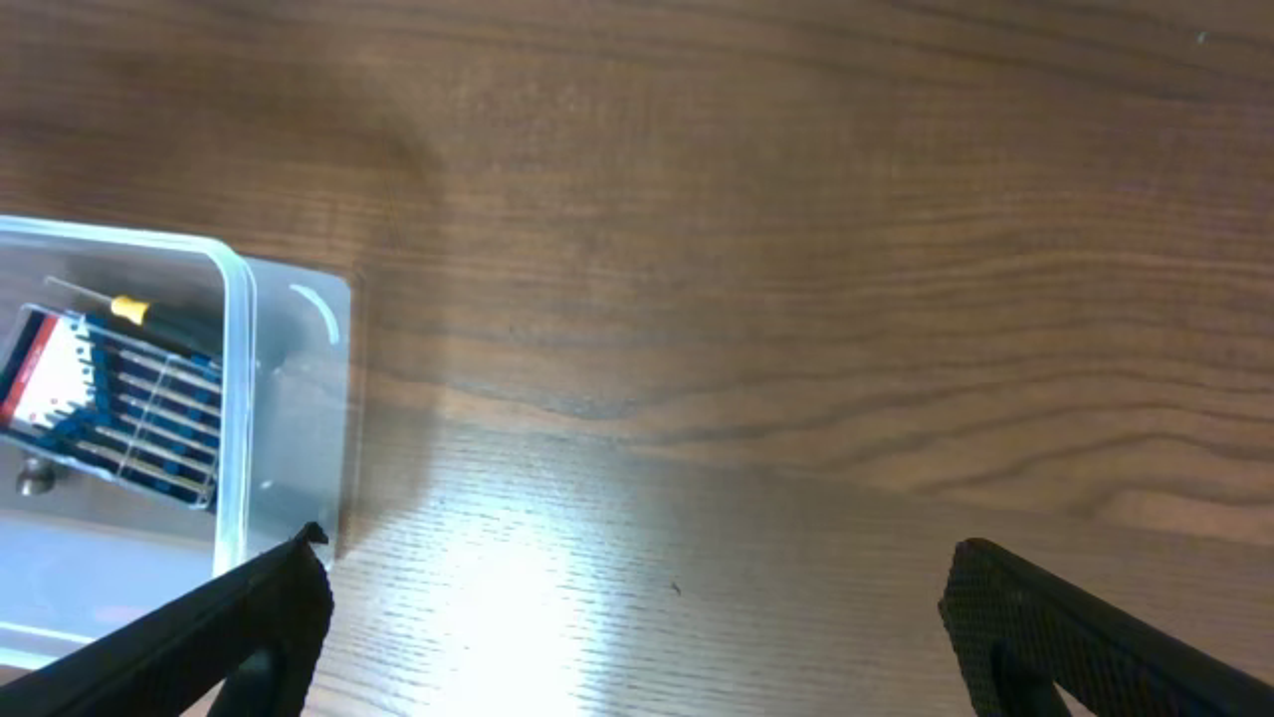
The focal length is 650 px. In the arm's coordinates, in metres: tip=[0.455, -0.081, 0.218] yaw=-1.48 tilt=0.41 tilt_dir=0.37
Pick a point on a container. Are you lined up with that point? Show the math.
Container: pixel (108, 548)
Going straight down, the gripper lands at: (689, 410)
Error right in the picture ≈ -0.336 m
Error up in the picture ≈ -0.089 m
Picture right, in the arm's axes = (cos(yaw), sin(yaw)) = (cos(-1.48), sin(-1.48)) = (0.091, -0.996)
Picture up, in the arm's axes = (-sin(yaw), cos(yaw)) = (0.996, 0.091)
Move = error right · picture right + error up · picture up = -0.336 · (0.091, -0.996) + (-0.089) · (0.996, 0.091) = (-0.119, 0.327) m
New position = tip + move = (0.455, -0.081) + (-0.119, 0.327) = (0.336, 0.246) m
Distance to move = √((-0.119)² + 0.327²) = 0.348 m
Lined up (within 0.02 m)? 0.348 ≥ 0.02, so no
